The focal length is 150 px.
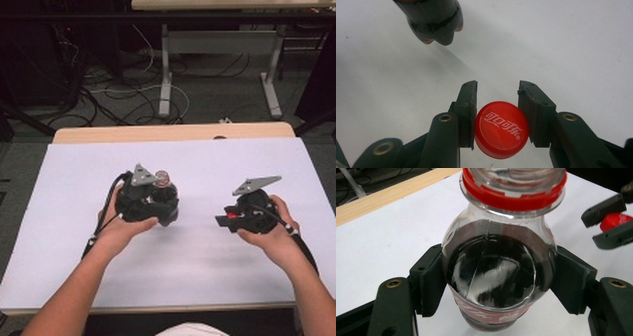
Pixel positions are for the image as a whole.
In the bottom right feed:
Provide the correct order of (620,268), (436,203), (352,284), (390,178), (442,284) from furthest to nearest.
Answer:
(390,178), (436,203), (620,268), (352,284), (442,284)

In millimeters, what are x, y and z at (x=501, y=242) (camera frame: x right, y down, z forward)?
(8, -5, 72)

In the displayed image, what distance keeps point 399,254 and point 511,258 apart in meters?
0.243

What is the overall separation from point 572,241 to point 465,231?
271 millimetres

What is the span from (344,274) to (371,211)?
0.170 m

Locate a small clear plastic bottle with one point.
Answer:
(497, 269)

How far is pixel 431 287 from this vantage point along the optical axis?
78mm

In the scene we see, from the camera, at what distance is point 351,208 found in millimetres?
347

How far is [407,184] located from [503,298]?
0.449m

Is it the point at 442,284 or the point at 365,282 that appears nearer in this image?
the point at 442,284

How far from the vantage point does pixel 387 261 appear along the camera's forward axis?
0.818 ft

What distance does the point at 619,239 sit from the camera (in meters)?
0.146

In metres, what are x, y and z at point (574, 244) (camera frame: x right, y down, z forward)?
(0.166, -0.014, 0.280)

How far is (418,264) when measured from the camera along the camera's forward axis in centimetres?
7.9

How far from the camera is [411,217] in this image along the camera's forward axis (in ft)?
1.007

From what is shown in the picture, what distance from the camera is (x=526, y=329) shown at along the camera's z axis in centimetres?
19.8

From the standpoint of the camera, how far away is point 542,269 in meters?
0.079

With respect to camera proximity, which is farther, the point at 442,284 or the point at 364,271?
the point at 364,271
